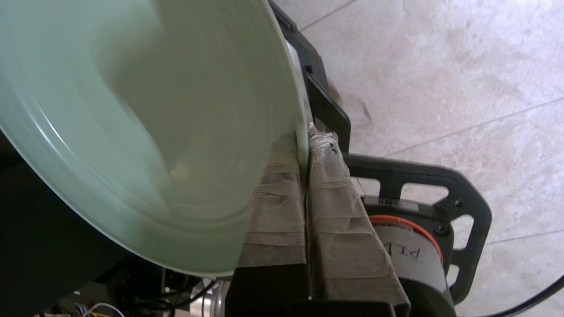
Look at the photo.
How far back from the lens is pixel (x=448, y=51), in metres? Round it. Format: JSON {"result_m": 0.59}
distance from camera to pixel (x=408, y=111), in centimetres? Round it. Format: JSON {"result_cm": 67}
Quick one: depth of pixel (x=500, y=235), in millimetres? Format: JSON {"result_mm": 783}
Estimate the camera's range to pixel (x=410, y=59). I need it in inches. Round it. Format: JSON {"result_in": 24}
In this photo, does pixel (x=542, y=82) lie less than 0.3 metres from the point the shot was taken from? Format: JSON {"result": false}
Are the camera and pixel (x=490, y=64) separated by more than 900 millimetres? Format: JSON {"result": false}
